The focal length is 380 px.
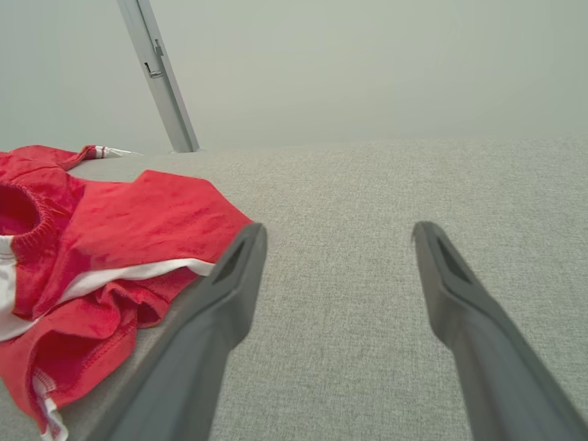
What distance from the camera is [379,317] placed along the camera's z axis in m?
0.227

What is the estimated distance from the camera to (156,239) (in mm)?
252

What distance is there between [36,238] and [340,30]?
597 mm

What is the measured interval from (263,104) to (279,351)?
659 millimetres

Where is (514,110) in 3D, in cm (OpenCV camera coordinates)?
(40.7, -20.2, 65.2)

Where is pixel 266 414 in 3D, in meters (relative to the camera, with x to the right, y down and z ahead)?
(-0.014, 0.101, 0.201)

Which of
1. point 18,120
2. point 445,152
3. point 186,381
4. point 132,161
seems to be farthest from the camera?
point 18,120

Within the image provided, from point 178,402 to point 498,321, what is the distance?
0.059m

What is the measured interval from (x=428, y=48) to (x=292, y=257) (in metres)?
0.544

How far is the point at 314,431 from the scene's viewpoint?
0.190 m

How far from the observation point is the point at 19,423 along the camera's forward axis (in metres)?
0.236

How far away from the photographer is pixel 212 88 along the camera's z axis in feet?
2.662

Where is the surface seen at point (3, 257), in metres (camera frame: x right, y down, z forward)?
(-0.189, 0.024, 0.258)

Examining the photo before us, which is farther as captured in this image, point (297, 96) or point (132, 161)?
point (297, 96)

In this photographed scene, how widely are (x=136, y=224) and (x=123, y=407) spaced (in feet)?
0.700

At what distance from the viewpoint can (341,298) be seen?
0.244 metres

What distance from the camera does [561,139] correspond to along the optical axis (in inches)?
15.38

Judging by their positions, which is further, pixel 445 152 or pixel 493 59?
pixel 493 59

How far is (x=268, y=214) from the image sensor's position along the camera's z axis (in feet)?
1.108

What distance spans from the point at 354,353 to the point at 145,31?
0.802 meters

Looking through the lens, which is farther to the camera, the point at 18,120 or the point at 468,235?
the point at 18,120

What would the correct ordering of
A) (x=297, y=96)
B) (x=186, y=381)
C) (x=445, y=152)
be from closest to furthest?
(x=186, y=381) < (x=445, y=152) < (x=297, y=96)

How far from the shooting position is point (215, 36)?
0.742 metres
